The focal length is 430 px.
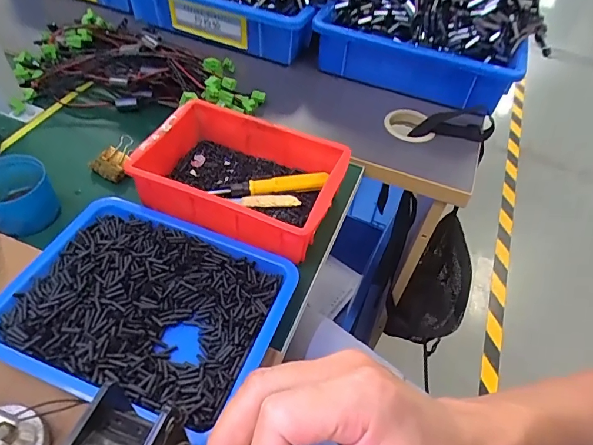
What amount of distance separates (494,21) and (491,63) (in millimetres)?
101

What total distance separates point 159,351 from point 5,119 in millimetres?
370

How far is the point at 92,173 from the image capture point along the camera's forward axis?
0.482 m

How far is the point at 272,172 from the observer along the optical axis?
49.2 cm

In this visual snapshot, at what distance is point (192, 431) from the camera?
29.8 centimetres

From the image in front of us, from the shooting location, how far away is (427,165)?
605mm

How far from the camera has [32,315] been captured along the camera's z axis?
0.343 meters

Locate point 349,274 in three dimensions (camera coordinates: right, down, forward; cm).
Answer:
(14.9, 14.4, 121.8)

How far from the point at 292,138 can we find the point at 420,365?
1.738 feet

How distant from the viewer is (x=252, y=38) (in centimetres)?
63.6

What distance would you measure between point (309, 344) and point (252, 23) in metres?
0.447

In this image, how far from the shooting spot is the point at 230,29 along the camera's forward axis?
0.645m

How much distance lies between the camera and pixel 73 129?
0.533 m

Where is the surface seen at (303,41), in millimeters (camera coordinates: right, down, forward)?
(10, -263, 632)

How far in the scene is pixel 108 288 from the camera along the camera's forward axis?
1.209ft

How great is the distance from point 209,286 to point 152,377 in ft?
0.299

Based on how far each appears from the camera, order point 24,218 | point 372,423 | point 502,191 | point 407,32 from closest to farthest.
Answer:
1. point 372,423
2. point 24,218
3. point 407,32
4. point 502,191

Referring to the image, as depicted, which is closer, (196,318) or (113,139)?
(196,318)

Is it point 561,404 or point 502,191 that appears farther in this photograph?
point 502,191

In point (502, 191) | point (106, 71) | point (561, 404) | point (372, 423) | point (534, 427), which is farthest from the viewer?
point (502, 191)

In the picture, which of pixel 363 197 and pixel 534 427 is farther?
pixel 363 197

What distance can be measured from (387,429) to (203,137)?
40.6 cm

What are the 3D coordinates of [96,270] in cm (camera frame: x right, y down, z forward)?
(-17.3, 4.1, 37.6)
